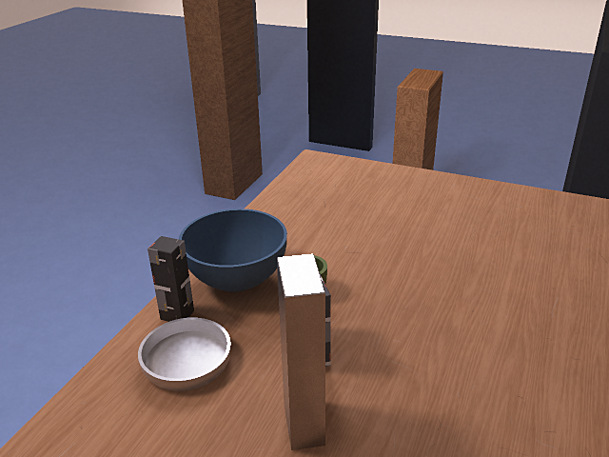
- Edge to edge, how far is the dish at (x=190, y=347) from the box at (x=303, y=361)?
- 7.3 centimeters.
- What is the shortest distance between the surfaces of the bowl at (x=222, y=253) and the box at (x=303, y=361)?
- 14.8 centimeters.
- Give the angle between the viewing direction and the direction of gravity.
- 58°.
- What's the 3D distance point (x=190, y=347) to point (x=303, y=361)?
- 20.4 centimeters.
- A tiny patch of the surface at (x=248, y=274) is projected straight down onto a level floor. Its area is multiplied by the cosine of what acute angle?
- 78°.
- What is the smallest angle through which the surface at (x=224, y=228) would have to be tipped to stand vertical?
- 20°.
